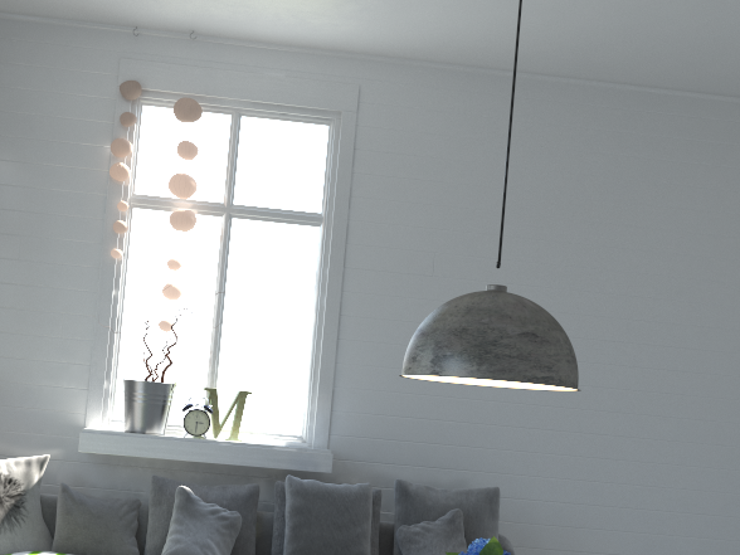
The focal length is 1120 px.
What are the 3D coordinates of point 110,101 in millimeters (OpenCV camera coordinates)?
(-1587, -1075, 6818)

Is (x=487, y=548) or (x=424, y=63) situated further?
(x=424, y=63)

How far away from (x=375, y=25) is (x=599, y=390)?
104 inches

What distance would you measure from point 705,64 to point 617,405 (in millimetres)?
2107

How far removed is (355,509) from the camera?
6.19 m

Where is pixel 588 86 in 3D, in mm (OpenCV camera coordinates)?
(1370, -1199, 7324)

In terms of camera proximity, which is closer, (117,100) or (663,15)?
(663,15)

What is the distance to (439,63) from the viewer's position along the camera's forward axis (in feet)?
23.5

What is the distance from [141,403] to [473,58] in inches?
115

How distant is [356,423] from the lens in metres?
6.85

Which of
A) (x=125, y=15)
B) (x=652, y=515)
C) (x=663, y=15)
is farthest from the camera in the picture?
(x=652, y=515)

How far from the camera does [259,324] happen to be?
6890 mm

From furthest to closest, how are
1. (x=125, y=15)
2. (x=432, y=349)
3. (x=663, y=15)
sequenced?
(x=125, y=15)
(x=663, y=15)
(x=432, y=349)

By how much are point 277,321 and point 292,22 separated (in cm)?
178

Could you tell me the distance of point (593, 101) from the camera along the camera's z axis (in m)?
7.32

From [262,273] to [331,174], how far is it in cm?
75

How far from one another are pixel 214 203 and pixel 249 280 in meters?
0.52

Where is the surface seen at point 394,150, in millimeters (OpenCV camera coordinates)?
(147, -786, 7076)

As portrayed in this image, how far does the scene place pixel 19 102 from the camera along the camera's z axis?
265 inches

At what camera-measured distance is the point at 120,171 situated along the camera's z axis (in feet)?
21.8

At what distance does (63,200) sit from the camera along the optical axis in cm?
670

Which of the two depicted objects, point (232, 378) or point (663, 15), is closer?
point (663, 15)

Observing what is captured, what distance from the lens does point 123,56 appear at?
6.86m
